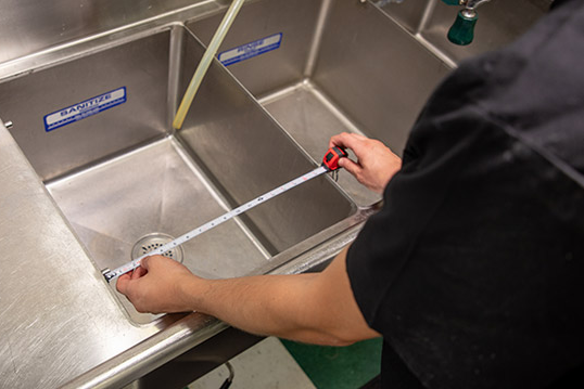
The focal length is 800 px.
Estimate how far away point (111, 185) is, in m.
1.456
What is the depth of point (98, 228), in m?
1.398
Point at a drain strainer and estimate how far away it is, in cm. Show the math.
Pixel: (154, 244)
Endpoints: (135, 244), (182, 250)
Size in pixels = √((182 - 135)² + (250 - 244)²) = 47 px
True size ≈ 8.3 cm
Distance from the camera = focal length · true size / size in pixels = 800 · 8.3 / 47 = 141.3 cm
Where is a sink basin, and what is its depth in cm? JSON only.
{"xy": [156, 161], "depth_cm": 150.9}
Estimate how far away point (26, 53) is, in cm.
130.3
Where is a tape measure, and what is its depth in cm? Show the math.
Pixel: (237, 211)
Endpoints: (106, 279), (345, 153)
Size in pixels = √((345 - 106)² + (279 - 153)²) = 270 px
True size ≈ 42.1 cm
Distance from the camera = focal length · true size / size in pixels = 800 · 42.1 / 270 = 124.7 cm
